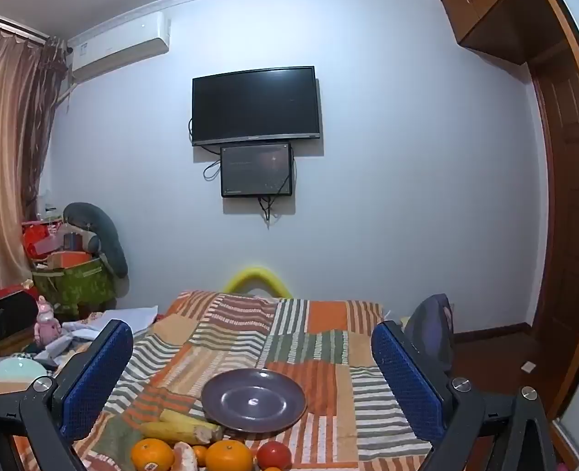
**Question:** Compared with the surface at (150, 272), is the stickered orange at pixel (151, 457) closer to the camera? Answer yes or no.
**Answer:** Yes

**Question:** hey which is further back, the surface at (149, 285) or the surface at (303, 124)
**Answer:** The surface at (149, 285)

**Question:** Which lies at a shorter distance from the camera: the surface at (456, 193) or the surface at (319, 378)?
**Answer:** The surface at (319, 378)

